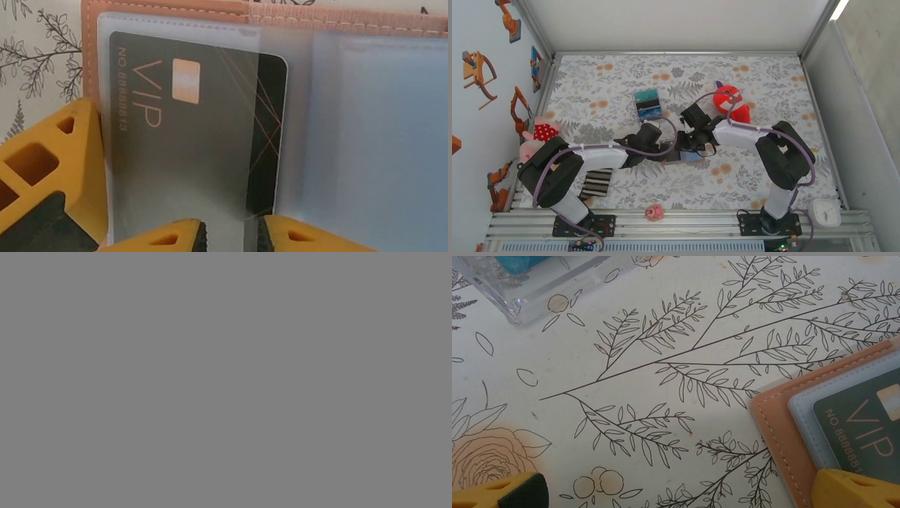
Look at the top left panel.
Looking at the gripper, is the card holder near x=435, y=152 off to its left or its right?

right

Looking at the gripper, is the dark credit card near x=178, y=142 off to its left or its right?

left

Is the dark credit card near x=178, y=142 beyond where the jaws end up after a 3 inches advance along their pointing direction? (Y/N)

N

